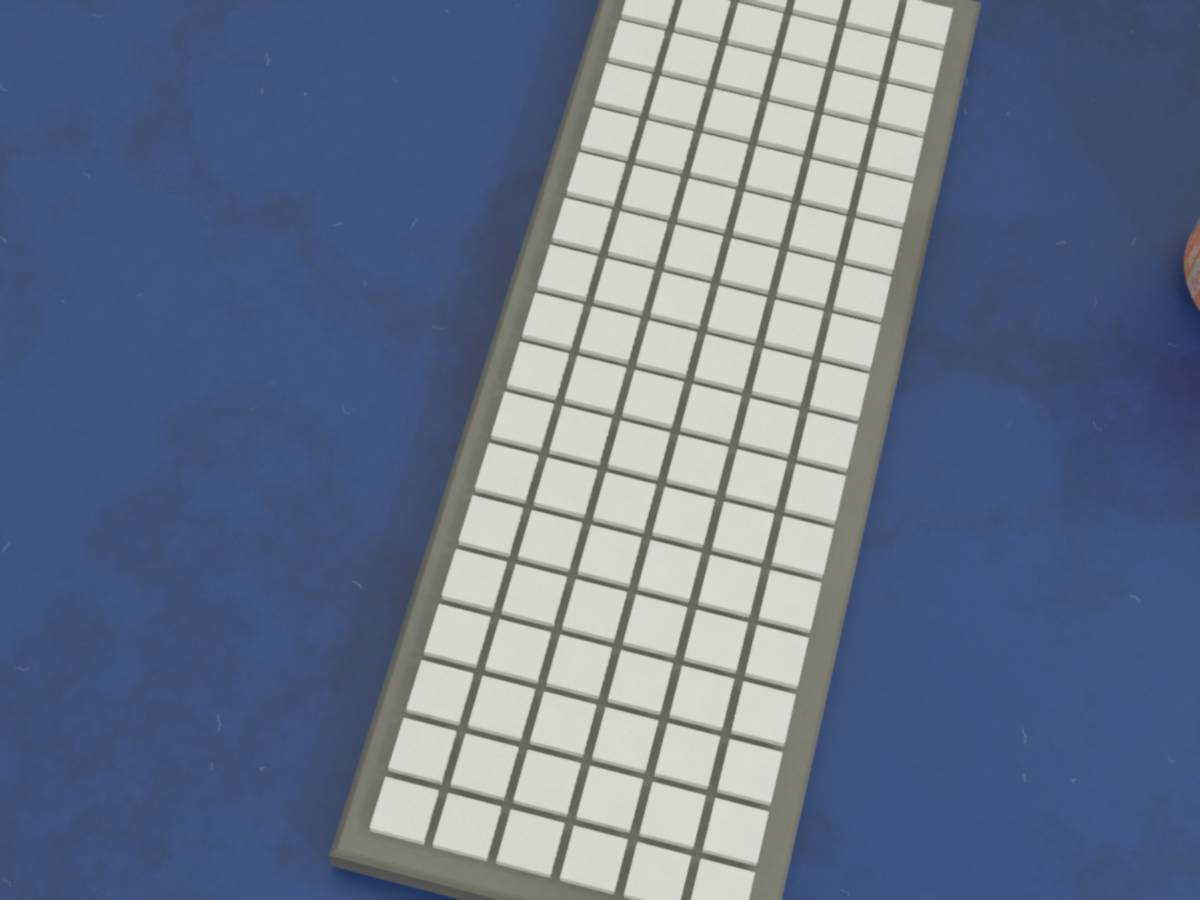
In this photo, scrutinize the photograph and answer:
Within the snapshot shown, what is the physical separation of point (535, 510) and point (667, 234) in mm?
111

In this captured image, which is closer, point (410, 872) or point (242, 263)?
point (410, 872)

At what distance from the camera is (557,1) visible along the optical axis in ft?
2.80

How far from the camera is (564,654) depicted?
0.72 meters

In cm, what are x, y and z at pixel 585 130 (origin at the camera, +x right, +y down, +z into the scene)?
(-0.5, -10.8, 81.2)

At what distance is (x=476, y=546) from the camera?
737 mm

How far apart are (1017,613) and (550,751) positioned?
15.7cm

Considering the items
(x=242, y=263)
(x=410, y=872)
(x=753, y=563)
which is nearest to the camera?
(x=410, y=872)

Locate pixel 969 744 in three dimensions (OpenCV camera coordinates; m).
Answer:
(0.113, 0.090, 0.733)

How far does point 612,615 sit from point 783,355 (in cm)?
10.8

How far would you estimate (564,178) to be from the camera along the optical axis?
802 millimetres

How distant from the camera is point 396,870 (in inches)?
27.27

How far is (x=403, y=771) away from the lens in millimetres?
702

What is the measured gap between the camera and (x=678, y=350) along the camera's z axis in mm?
771

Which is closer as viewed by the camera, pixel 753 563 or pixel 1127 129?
pixel 753 563

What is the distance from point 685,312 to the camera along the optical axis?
0.78 meters

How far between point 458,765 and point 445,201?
8.19 inches

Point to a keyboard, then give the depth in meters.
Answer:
(667,461), 0.756 meters
